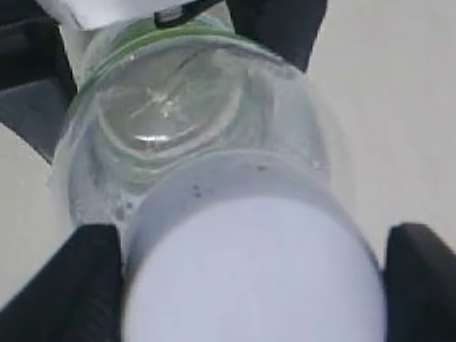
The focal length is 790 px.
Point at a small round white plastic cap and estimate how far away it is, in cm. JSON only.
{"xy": [228, 215], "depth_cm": 11.7}
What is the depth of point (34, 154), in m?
0.337
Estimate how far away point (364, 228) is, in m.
0.362
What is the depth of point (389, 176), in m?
0.364
